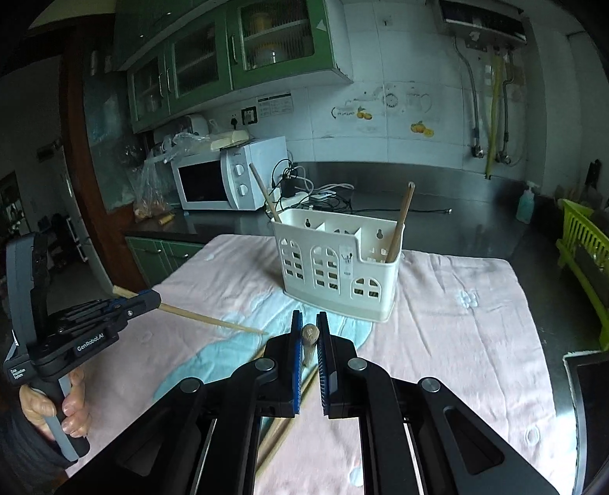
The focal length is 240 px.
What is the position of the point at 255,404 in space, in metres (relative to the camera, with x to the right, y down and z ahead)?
(-0.014, 0.044, 0.056)

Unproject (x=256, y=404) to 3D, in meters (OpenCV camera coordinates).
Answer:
(-0.015, 0.047, 0.060)

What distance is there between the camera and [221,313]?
39.8 cm

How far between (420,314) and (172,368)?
15.81 inches

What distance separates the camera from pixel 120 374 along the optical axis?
0.272 meters

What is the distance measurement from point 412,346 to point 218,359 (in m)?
0.282

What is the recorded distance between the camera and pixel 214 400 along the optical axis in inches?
2.32

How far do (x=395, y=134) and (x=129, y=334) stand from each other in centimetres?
108.5

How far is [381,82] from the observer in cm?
76.6

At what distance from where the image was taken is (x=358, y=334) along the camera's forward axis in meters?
0.331

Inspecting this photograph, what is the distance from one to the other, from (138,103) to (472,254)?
154.9cm

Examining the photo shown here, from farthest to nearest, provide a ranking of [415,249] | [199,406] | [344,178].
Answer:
[344,178] > [415,249] > [199,406]

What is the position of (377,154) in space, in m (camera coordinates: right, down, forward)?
(0.310, -0.399, 0.932)

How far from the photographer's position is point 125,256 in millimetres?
1059

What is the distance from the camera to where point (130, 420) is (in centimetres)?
20.2

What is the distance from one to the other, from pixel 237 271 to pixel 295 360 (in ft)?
1.497

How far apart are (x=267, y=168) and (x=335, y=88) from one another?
0.460 m

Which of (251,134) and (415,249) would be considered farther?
(251,134)

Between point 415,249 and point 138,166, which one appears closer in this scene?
point 415,249

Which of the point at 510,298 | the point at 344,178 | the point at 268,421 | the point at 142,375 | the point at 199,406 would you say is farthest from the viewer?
the point at 344,178

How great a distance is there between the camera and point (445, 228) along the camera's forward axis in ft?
2.053

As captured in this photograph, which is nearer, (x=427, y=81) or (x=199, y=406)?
(x=199, y=406)

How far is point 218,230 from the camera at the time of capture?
2.556 feet
